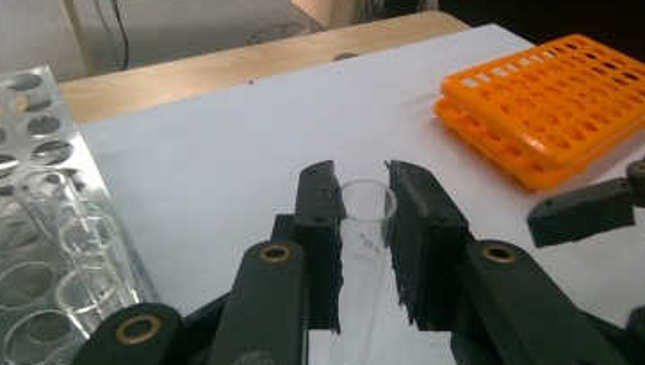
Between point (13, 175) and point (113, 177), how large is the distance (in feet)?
0.333

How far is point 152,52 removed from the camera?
1.693 meters

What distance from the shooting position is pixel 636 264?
0.279 metres

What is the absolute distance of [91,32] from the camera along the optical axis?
4.602 ft

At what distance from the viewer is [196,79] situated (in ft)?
1.355

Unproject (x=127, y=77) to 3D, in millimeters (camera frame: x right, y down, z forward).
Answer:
(-201, -108, 399)

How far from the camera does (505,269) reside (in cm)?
6.9

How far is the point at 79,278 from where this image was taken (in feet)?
0.474

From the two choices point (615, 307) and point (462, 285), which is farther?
point (615, 307)

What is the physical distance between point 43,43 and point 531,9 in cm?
187.3

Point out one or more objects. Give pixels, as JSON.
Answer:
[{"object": "clear glass test tube", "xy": [362, 269]}]

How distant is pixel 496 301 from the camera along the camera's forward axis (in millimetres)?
62

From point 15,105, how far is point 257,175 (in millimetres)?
151

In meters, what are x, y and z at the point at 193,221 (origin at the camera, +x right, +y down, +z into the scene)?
(-0.086, 0.026, 0.258)

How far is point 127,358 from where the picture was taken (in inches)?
2.08

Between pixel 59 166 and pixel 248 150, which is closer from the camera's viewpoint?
pixel 59 166

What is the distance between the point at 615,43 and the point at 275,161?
3.245ft

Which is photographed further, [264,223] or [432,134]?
[432,134]
